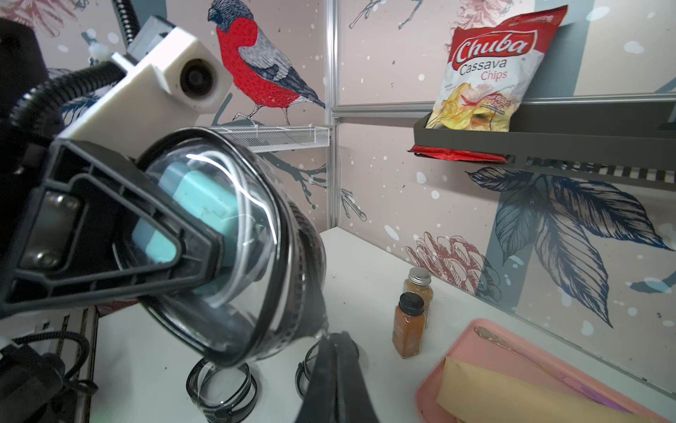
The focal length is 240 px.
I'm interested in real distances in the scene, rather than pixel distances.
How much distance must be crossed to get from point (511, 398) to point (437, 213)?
15.83 inches

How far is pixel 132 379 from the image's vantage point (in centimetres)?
40.6

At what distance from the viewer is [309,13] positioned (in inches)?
28.61

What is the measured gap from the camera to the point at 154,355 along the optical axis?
0.446 m

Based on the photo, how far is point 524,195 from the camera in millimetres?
515

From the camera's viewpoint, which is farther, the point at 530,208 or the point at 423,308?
the point at 530,208

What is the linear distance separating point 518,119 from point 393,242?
46.8 cm

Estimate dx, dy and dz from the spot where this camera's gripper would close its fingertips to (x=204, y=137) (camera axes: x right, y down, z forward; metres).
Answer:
(-0.060, -0.081, 0.013)

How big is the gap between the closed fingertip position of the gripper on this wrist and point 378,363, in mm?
406

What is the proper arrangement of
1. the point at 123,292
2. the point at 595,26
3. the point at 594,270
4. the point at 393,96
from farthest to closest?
the point at 393,96 → the point at 594,270 → the point at 595,26 → the point at 123,292

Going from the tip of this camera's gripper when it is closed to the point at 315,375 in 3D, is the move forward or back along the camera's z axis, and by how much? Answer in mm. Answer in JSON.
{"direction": "back", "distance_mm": 24}

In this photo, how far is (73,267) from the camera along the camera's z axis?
0.325 feet

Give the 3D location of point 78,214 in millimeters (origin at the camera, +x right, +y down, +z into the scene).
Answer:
(-110, 2, 100)

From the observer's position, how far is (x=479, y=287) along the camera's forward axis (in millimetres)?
619

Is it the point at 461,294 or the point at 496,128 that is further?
the point at 461,294

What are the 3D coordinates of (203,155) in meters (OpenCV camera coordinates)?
(-0.060, -0.022, 0.107)

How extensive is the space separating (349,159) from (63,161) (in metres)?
0.812

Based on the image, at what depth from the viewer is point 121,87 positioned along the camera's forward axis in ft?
0.391

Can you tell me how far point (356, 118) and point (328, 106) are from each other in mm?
116

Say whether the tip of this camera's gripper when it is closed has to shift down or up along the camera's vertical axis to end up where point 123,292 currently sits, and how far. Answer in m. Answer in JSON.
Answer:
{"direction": "up", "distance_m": 0.020}

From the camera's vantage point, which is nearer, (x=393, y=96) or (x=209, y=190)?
(x=209, y=190)

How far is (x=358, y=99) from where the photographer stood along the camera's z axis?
779 mm

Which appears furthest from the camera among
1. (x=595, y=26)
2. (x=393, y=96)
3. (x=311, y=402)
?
(x=393, y=96)

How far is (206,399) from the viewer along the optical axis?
37.6 cm

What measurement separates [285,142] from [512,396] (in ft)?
2.390

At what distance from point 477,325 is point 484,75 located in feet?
1.516

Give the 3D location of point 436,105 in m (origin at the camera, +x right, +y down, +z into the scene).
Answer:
(0.220, -0.212, 0.520)
